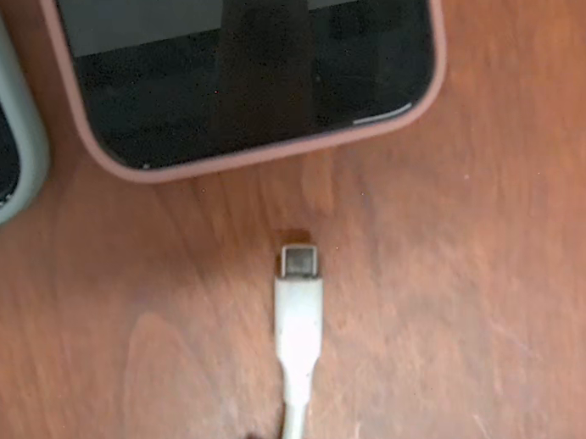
The 3D distance between the surface at (173, 103) and the surface at (322, 260) comes to 4.8cm.
The 3D distance between the surface at (510, 74) and the surface at (216, 404) comes to 10.3cm.
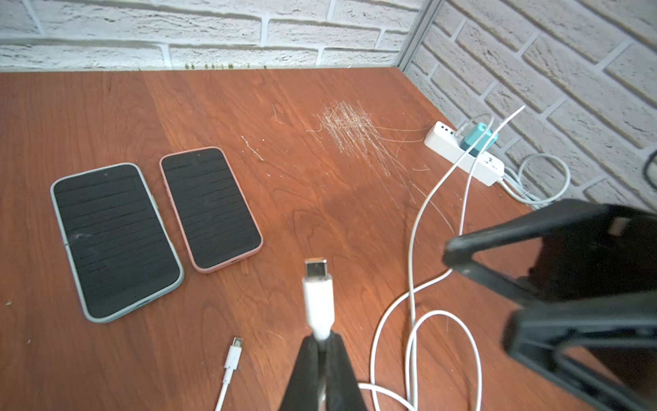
The 3D distance between the surface at (361, 368) and the surface at (161, 122) comes to 37.7cm.
The 3D distance between the surface at (159, 88) and the surface at (496, 379) comes to 57.3cm.
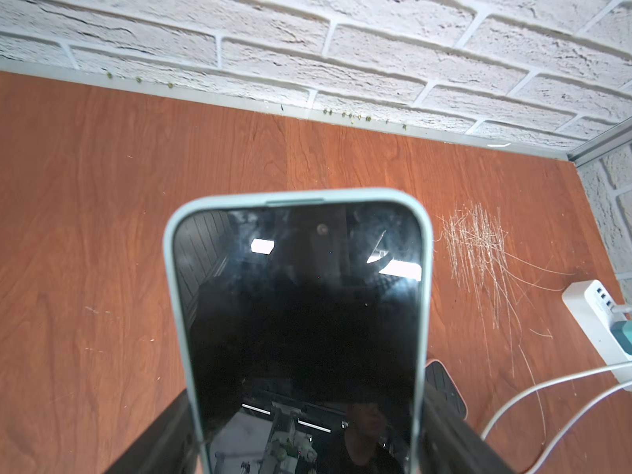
The 3D distance between the surface at (449, 330) and the surface at (416, 315) comes to 33.6cm.
The 3D distance between the surface at (109, 258) and the surface at (416, 140) comes to 46.1cm.
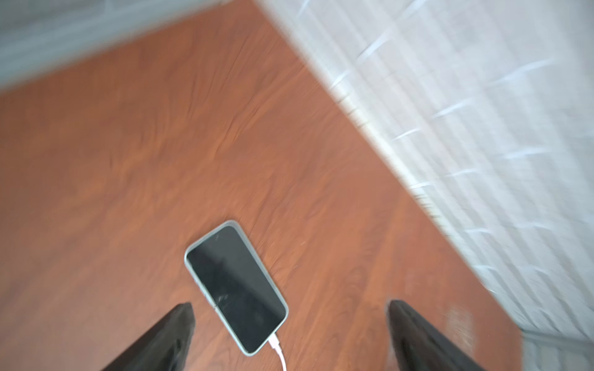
The 3D distance between the surface at (368, 115) and the surface at (115, 301) comes to 52.7cm.
The 3D distance between the surface at (125, 358) and the surface at (221, 228) comes to 22.0cm.
